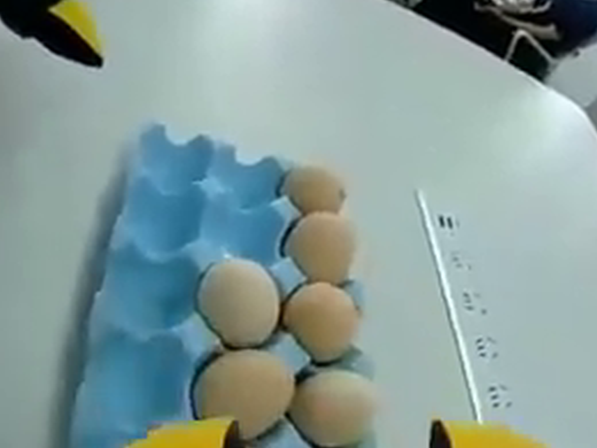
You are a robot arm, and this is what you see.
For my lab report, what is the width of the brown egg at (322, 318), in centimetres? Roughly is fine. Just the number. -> 4
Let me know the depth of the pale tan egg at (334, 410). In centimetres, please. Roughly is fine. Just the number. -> 21
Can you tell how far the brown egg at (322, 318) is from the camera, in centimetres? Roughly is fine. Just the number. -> 24
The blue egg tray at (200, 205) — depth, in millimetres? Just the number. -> 269
